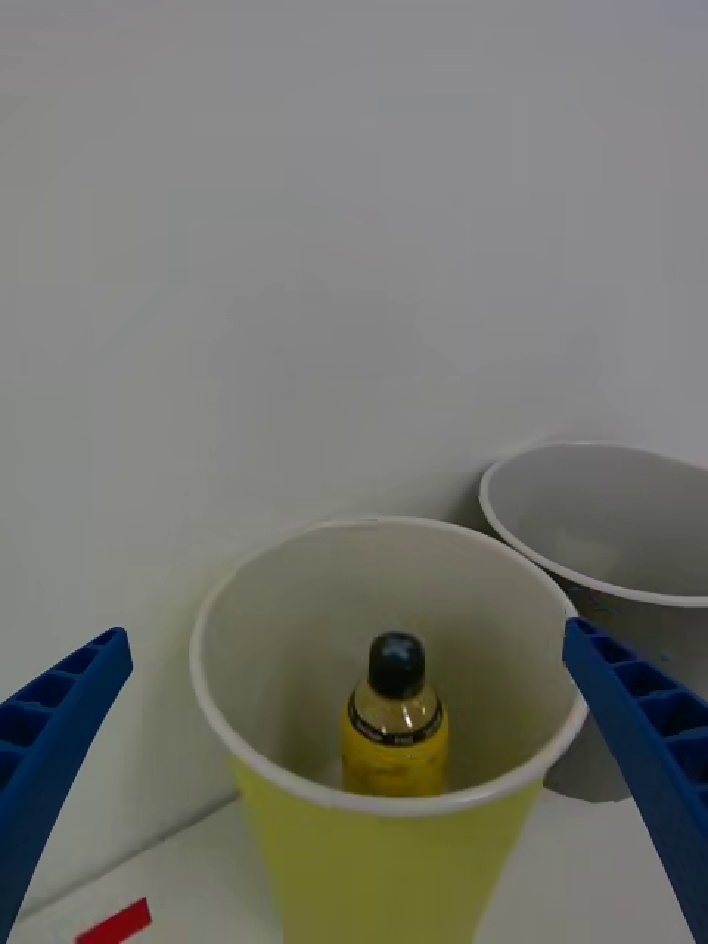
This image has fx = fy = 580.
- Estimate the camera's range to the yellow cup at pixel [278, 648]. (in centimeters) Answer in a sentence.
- The yellow cup at pixel [278, 648] sits 38.8 centimetres from the camera.
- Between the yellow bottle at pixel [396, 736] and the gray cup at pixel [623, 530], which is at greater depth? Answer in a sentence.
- Comparing how far the yellow bottle at pixel [396, 736] and the gray cup at pixel [623, 530] are from the camera, the farther is the gray cup.
